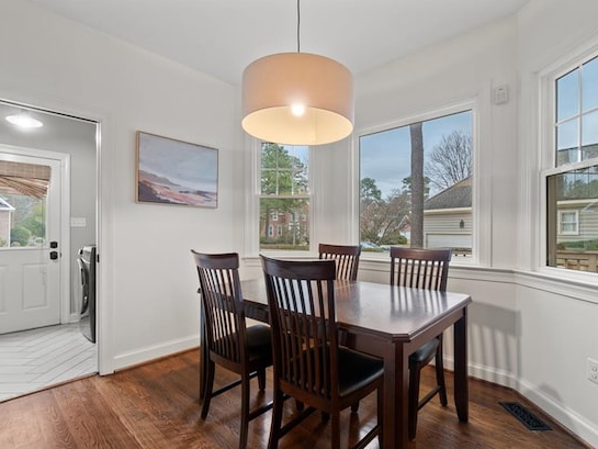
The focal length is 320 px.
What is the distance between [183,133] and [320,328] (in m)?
2.51

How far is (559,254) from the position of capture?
2001mm

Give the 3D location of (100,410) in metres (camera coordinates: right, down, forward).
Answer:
(-1.27, 1.19, 2.06)

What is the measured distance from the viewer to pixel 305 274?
4.41 ft

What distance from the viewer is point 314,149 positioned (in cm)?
340

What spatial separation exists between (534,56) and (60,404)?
3.96 m

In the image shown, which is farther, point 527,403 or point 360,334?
point 527,403

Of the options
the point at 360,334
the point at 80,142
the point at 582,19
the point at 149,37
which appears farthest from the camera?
the point at 80,142

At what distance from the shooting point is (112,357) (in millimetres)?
2610

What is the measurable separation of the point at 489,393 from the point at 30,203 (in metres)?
4.88

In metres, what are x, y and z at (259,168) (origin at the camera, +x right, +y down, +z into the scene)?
(-0.43, -0.62, 3.52)

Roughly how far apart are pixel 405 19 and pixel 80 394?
11.8 feet

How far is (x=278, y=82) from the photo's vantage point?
60.7 inches

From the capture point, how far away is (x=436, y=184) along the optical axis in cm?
279

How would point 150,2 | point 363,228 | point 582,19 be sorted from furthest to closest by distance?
point 363,228 → point 150,2 → point 582,19

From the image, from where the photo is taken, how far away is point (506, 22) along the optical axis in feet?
7.60

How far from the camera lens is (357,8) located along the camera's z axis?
226 centimetres

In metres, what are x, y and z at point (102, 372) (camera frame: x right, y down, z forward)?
(-1.55, 1.18, 2.55)

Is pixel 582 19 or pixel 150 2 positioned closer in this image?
pixel 582 19

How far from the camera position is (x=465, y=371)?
185 centimetres

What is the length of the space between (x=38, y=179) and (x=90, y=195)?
0.53m

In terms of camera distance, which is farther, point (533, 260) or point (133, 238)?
point (133, 238)

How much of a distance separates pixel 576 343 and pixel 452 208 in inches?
49.9
